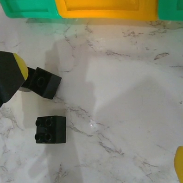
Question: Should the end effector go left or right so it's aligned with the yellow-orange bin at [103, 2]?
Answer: right

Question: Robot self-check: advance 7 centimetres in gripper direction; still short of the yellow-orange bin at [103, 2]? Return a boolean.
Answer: true

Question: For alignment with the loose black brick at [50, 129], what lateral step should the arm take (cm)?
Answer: left by 4.0 centimetres

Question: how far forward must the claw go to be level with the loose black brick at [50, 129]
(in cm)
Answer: 9.9 centimetres

